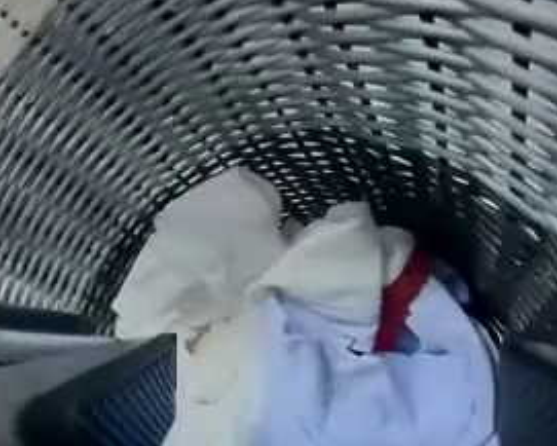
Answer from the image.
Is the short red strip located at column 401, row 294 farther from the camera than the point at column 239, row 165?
No

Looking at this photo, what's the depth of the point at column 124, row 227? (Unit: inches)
Roughly 9.9 in

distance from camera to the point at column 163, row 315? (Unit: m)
Roughly 0.236 m

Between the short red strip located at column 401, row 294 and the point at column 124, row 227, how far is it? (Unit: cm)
Roughly 21.8 cm

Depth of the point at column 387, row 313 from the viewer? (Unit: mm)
Roughly 169 mm

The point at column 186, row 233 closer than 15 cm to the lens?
No

